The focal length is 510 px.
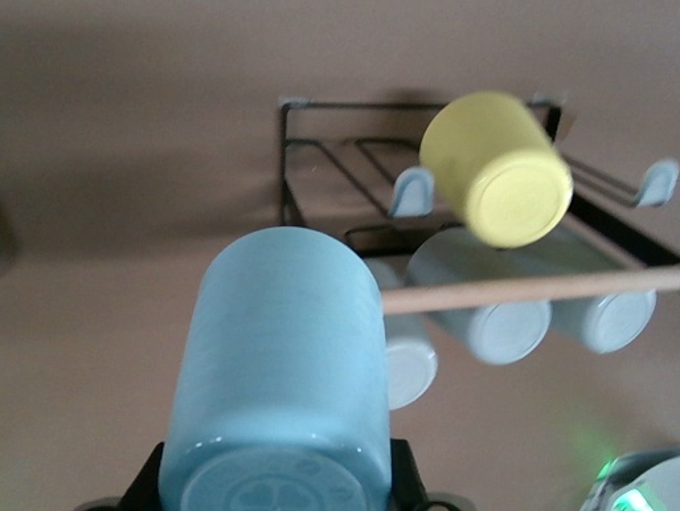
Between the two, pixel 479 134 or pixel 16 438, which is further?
pixel 16 438

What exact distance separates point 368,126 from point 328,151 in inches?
1.43

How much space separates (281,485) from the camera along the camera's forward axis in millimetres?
117

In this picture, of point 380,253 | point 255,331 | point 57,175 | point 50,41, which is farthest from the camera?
point 380,253

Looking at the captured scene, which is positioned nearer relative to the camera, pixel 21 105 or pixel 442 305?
pixel 442 305

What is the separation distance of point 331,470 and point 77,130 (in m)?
0.324

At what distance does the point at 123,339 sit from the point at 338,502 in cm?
36.9

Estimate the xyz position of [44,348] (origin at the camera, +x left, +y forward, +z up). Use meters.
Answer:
(0.252, 0.421, -0.080)

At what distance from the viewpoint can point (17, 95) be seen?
1.078 ft

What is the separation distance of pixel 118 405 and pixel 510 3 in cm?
47.6

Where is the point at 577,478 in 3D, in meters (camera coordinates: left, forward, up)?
(-0.346, 0.751, -0.326)

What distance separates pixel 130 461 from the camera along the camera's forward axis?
1.663 feet

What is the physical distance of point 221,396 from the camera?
12.2 centimetres

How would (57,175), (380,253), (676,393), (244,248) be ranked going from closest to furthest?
(244,248) < (57,175) < (380,253) < (676,393)

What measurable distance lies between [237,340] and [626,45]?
43.8cm

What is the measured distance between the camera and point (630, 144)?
1.573ft

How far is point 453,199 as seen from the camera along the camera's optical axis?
294 millimetres

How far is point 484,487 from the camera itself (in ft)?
2.286

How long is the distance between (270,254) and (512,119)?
0.187 m

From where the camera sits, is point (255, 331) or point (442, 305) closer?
point (255, 331)

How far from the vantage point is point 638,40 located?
1.412ft

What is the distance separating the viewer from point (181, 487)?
11.7 cm

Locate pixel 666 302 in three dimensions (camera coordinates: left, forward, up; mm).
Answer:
(-376, 604, -55)
